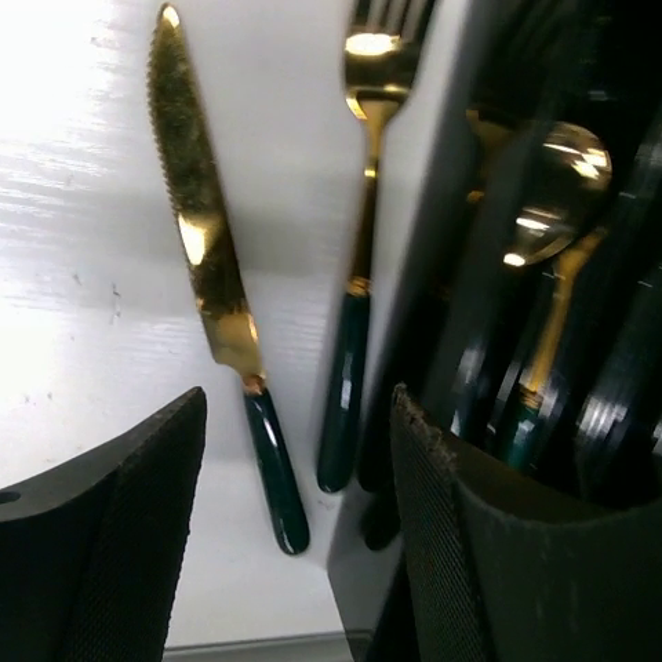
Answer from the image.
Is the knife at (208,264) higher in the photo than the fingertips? Yes.
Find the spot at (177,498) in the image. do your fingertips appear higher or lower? The fingertips are higher in the image.
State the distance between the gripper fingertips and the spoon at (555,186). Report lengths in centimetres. The straight-line distance between the gripper tips and the spoon at (555,186) is 9.9 centimetres.
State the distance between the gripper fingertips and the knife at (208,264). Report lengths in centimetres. The straight-line distance between the gripper tips and the knife at (208,264) is 4.9 centimetres.
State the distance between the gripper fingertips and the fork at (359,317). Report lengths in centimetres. The straight-line distance between the gripper tips and the fork at (359,317) is 4.4 centimetres.
